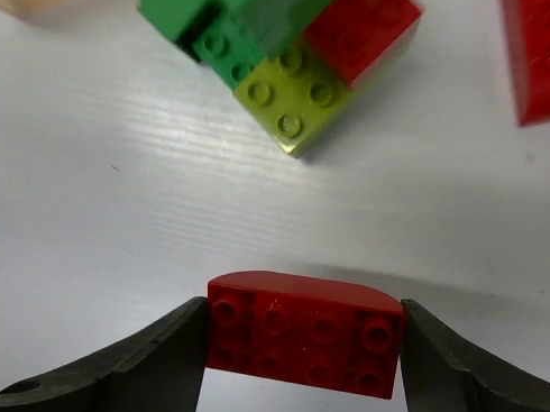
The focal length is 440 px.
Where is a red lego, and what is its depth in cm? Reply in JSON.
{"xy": [282, 327], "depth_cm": 13.5}
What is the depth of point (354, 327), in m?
0.133
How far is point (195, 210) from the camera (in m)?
0.216
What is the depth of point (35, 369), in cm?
23.5
